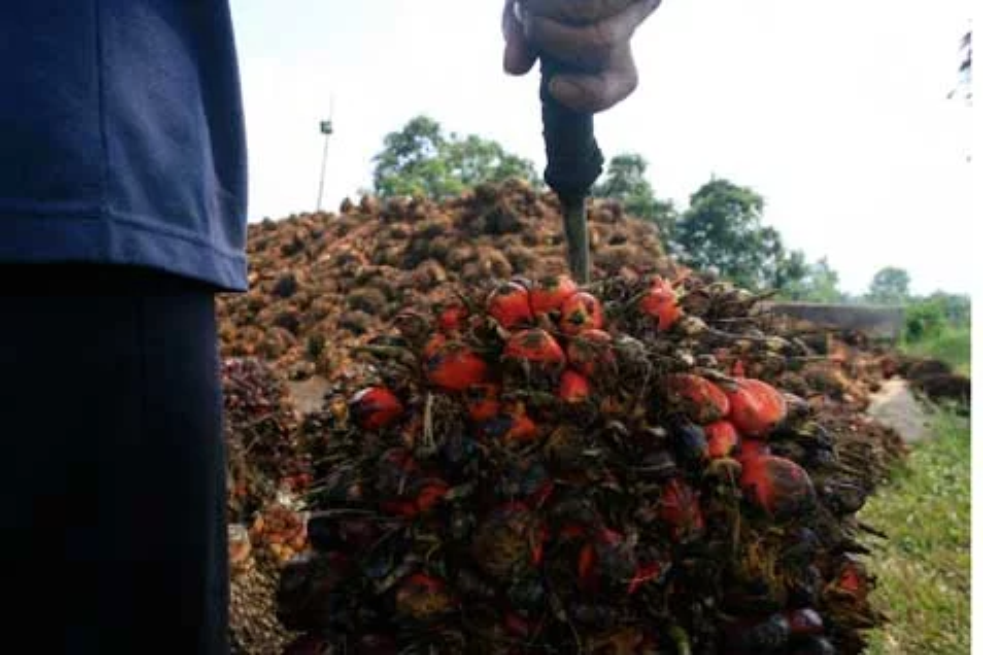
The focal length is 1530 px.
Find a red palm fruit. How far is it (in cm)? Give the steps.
Position in the image: (777, 487)
Endpoints: (742, 468), (812, 505)
Size in pixels = √((812 - 742)² + (505 - 468)²) = 79 px
Real size ≈ 4.6 cm
Depth = focal length × real size / size in pixels = 1530 × 4.6 / 79 = 89.1 cm
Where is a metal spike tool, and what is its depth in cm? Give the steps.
Position in the image: (569, 167)
Endpoints: (555, 62), (586, 281)
Size in pixels = √((586 - 555)² + (281 - 62)²) = 221 px
Real size ≈ 13.4 cm
Depth = focal length × real size / size in pixels = 1530 × 13.4 / 221 = 92.8 cm
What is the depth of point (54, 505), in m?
0.684
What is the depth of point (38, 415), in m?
0.681
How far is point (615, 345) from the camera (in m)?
0.902
